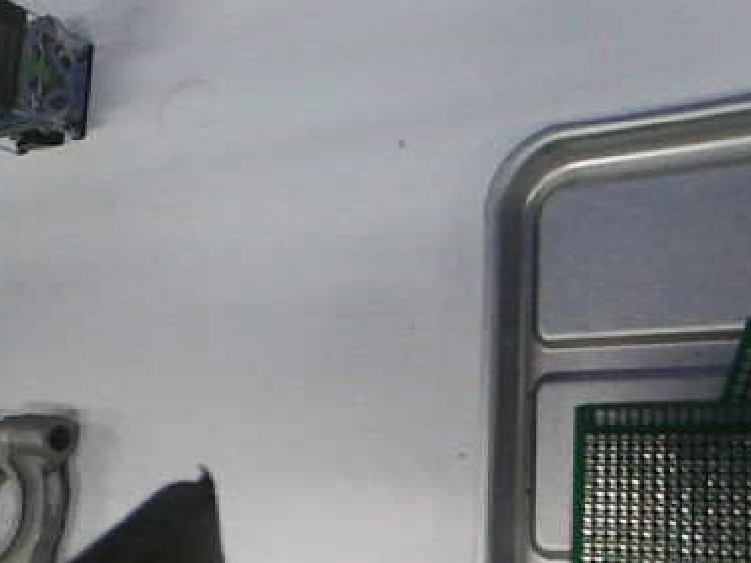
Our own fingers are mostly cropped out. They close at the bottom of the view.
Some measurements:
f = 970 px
[request] If I wanted my jaws lined up with the tray at [522, 340], how far would I slide sideways?
[reply] Right: 4 millimeters.
[request] Along the tool's pointing axis, how far past the tip is the tray at [522, 340]?
[reply] 102 millimeters.
